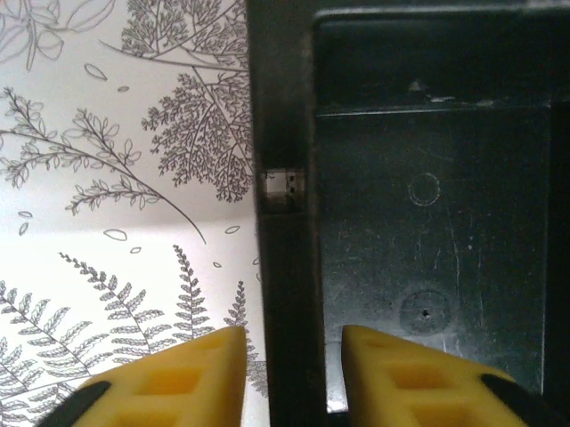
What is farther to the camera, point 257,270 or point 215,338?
point 257,270

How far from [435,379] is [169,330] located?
101mm

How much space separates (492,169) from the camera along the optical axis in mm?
131

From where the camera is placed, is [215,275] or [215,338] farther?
[215,275]

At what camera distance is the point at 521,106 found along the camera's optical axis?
12.8 cm

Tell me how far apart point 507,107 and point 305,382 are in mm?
125

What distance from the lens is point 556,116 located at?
4.97 inches

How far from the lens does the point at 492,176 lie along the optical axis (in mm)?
131

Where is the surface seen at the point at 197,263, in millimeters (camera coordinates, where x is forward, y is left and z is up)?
(133, 35, -19)

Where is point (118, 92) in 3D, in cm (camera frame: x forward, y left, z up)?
(12.5, 6.2, 4.4)

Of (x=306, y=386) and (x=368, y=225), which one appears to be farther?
(x=368, y=225)

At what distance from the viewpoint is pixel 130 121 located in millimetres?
127

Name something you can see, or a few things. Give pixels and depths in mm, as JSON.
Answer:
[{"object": "black bin", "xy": [427, 231], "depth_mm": 132}]

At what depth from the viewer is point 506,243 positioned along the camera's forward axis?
134mm

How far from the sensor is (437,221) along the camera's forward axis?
0.433 feet

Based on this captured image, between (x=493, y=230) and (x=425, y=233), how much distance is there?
0.089 feet

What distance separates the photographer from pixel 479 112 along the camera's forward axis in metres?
0.13

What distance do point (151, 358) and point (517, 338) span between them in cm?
13.8
